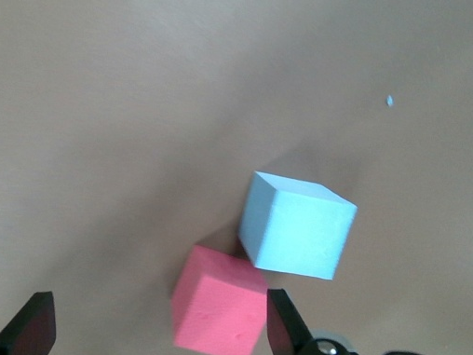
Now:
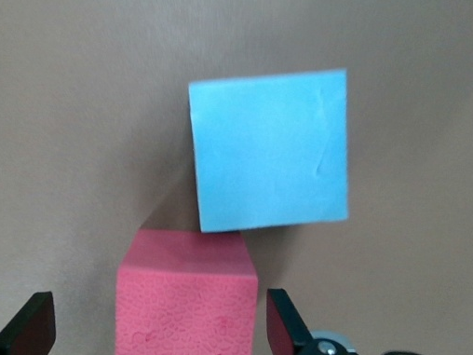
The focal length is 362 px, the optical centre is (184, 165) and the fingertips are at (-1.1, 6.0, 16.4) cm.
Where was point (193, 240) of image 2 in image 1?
[232, 262]
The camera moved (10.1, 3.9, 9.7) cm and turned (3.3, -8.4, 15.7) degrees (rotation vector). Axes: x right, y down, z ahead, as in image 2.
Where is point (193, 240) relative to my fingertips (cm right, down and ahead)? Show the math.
Match in image 1: (232, 262)
Lens distortion: small
Without the rotation = (232, 262) rotated by (-3.3, 8.4, -15.7) degrees = (317, 263)
Disparity in x = 317 − 193 = 124 px
Pixels from centre = 317 − 184 = 133 px
Depth = (focal length × move right − pixels from centre × move ahead) / disparity = (362 × 10.1 − 133 × 9.7) / 124 = (3656.2 − 1290.1) / 124 = 2366.1 / 124 = 19.1 cm
Right of the camera = (x − centre x) × depth / focal length = (193 − 184) × 19.1 / 362 = 0.5 cm
Down from the camera = (y − centre y) × depth / focal length = (240 − 165) × 19.1 / 362 = 4.0 cm
Offset = (right, down, depth) − fingertips = (0.5, 4.0, 19.1) − (-1.1, 6.0, 16.4) = (1.6, -2.0, 2.7) cm
Between the fingers? no
